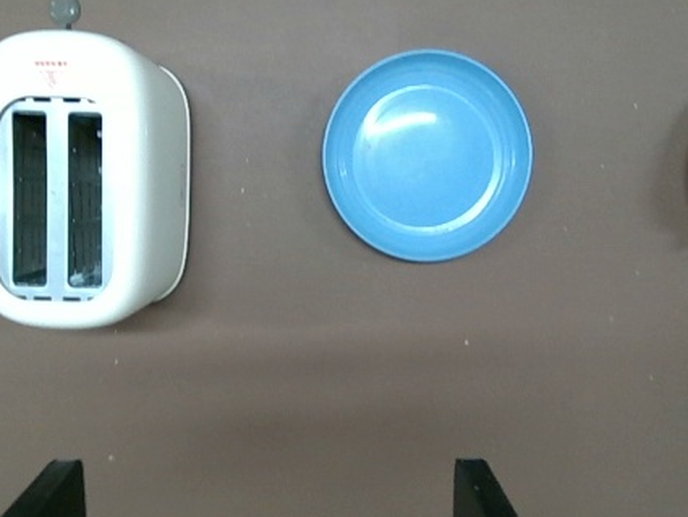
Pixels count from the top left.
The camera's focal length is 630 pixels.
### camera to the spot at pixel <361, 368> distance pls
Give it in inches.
~25.1 inches.

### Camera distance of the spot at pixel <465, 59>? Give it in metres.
~0.582 metres.

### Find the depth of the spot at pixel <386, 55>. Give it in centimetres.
~60.4 centimetres.

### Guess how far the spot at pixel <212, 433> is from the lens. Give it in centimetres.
~63.6 centimetres.

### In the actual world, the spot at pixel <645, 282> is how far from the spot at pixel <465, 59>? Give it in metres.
~0.288 metres.

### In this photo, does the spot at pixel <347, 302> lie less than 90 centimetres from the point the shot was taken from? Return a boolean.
True

